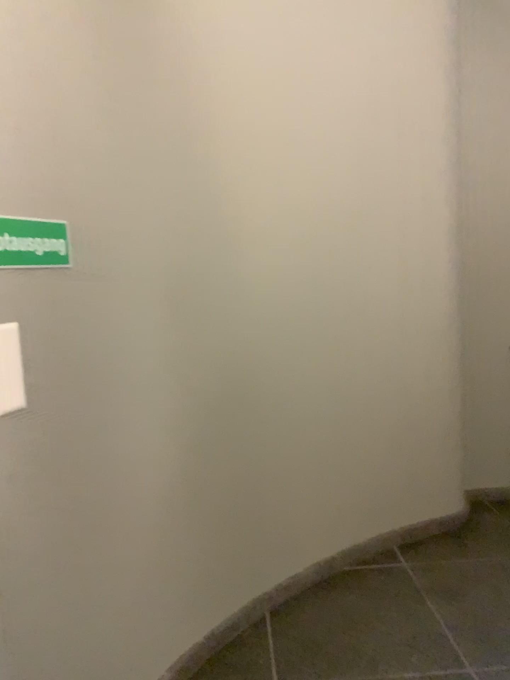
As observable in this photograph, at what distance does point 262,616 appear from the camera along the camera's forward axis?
7.44 ft

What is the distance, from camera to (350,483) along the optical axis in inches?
108

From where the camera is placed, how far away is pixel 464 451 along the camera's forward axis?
3.11 metres

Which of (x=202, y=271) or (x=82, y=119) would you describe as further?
(x=202, y=271)

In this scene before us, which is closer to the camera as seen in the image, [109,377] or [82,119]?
[82,119]

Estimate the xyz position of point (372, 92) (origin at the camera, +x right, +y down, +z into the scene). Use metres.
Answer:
(0.54, -1.10, 2.62)

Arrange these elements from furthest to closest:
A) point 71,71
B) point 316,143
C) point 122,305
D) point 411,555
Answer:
point 411,555 > point 316,143 > point 122,305 > point 71,71

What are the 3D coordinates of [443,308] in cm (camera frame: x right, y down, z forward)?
(99, -13, 299)

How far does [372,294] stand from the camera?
8.96ft

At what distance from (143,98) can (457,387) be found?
7.13ft

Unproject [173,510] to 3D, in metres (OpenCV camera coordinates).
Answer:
(-0.28, 0.61, 1.98)

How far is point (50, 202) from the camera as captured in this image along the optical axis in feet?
4.79

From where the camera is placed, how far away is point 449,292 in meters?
3.04

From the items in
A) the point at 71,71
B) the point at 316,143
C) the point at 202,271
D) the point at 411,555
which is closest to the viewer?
the point at 71,71

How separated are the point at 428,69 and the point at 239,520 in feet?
7.46

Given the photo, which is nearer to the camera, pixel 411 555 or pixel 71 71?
pixel 71 71

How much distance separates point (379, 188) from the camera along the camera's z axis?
2705 millimetres

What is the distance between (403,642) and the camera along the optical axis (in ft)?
6.91

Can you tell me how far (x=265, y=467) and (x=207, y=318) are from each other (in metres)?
0.71

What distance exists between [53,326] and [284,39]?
155cm

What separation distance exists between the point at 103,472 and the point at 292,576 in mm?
1221

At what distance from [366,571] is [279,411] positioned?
0.89 m

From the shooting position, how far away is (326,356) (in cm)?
259
